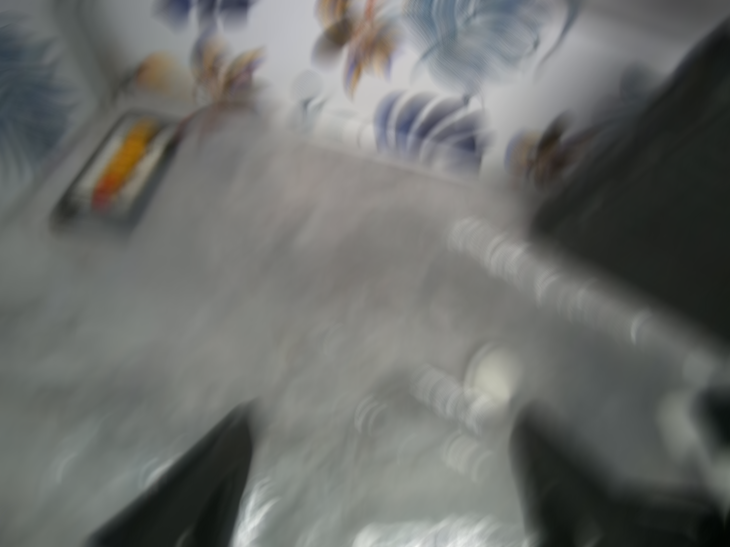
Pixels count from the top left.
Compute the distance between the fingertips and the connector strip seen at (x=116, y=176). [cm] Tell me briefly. Estimated at 43.0 cm.
